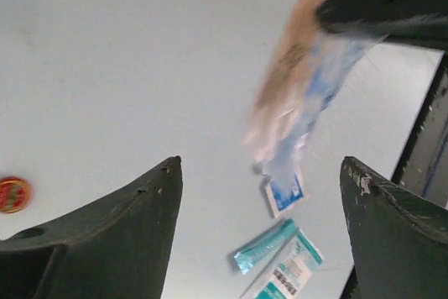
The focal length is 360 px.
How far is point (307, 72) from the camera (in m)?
0.183
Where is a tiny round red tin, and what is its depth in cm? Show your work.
Pixel: (10, 193)
Opposite edges: (10, 177), (10, 212)
Size in the image = 212 − 177 = 35 px
Actual size ≈ 2.5 cm
Distance = focal length × actual size / size in the image = 360 × 2.5 / 35 = 25.7 cm
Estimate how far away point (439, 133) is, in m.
0.529
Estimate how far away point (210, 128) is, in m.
0.341
